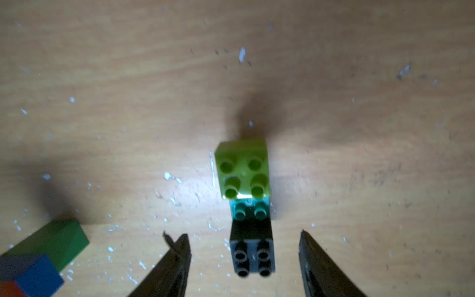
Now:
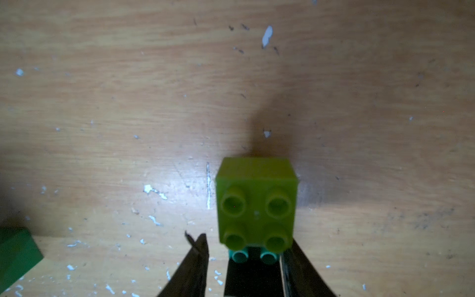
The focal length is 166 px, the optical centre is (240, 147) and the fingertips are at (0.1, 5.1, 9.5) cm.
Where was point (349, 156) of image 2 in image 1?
[313, 133]
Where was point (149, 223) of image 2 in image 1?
[170, 204]
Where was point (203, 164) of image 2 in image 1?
[207, 152]
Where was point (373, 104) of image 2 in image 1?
[324, 93]
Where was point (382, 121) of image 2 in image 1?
[333, 104]
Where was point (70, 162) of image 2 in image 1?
[108, 162]
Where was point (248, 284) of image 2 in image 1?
[247, 229]
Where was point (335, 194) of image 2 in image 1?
[308, 164]
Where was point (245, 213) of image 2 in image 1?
[236, 173]
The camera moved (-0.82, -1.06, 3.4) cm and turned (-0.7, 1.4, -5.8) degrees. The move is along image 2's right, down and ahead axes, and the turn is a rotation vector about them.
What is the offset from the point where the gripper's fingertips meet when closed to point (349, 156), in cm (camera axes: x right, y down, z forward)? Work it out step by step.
Same point in image 1: (313, 133)
Lens distortion: small
With the camera's turn undone = (313, 133) rotated by (0.7, -1.4, 5.8) degrees = (309, 138)
Shift in x = 309 − 349 = -40 px
Pixels from centre = 309 − 240 = 69 px
Depth = (focal length × move right − pixels from centre × move ahead) / shift = (166 × (-0.82) − 69 × 3.4) / (-40) = (-136.12 − 234.6) / (-40) = -370.72 / (-40) = 9.3 cm
Right of the camera = (x − centre x) × depth / focal length = (349 − 240) × 9.3 / 166 = 6.1 cm
Down from the camera = (y − centre y) × depth / focal length = (156 − 147) × 9.3 / 166 = 0.5 cm
Offset = (right, down, depth) − fingertips = (6.1, 0.5, 9.3) − (0.1, 5.1, 9.5) = (6.0, -4.6, -0.2) cm
Between the fingers? no
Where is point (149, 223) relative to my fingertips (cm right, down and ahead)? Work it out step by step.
Same point in image 1: (170, 204)
Lens distortion: small
With the camera's turn undone = (170, 204) rotated by (0.7, -1.4, 5.8) degrees = (160, 195)
Shift in y = 195 − 223 = -28 px
Pixels from centre = 195 − 147 = 48 px
Depth = (focal length × move down − pixels from centre × move ahead) / shift = (166 × (-1.06) − 48 × 3.4) / (-28) = (-175.96 − 163.2) / (-28) = -339.16 / (-28) = 12.1 cm
Right of the camera ≈ -6.6 cm
Down from the camera ≈ 5.2 cm
Offset = (right, down, depth) − fingertips = (-6.6, 5.2, 12.1) − (0.1, 5.1, 9.5) = (-6.7, 0.1, 2.6) cm
Between the fingers? no
